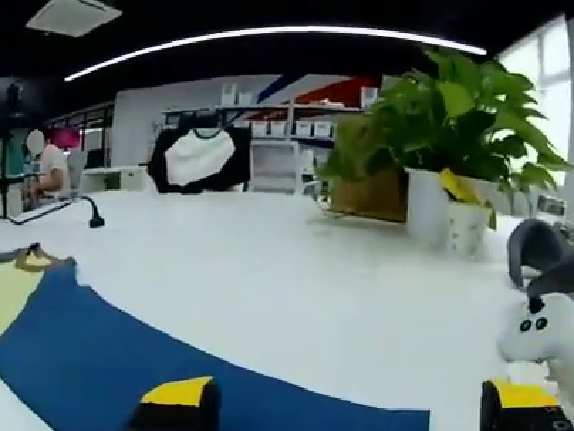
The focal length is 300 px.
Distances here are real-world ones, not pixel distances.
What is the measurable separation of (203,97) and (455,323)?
616.9cm

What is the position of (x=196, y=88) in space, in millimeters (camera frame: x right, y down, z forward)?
(-1922, -2560, 5551)

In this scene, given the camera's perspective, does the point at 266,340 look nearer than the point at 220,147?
Yes

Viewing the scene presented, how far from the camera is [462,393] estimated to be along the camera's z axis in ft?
0.444

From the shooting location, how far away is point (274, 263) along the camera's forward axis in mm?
368

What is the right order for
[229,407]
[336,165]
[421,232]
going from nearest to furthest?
[229,407] < [421,232] < [336,165]

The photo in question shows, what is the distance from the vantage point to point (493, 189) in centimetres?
38.6

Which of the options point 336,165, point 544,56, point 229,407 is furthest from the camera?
point 544,56

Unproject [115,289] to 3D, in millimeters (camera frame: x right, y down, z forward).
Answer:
(-187, 71, 277)

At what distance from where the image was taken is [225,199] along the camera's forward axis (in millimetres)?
888

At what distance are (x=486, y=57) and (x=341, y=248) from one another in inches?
165.68

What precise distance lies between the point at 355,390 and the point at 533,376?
114mm

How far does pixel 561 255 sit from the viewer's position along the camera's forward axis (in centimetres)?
25.5

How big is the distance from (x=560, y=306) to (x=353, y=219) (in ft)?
1.727

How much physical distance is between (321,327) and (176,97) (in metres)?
6.446

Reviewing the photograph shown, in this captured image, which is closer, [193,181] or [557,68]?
[193,181]

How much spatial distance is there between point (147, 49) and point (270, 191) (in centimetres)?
351.1

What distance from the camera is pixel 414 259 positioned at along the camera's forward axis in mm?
396

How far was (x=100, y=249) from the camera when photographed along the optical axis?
15.76 inches

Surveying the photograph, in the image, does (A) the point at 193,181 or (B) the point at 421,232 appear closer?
(B) the point at 421,232

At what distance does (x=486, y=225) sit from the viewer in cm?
38.3

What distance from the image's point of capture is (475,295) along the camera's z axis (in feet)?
0.894

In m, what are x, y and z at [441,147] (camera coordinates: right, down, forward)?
(0.242, -0.117, 0.430)
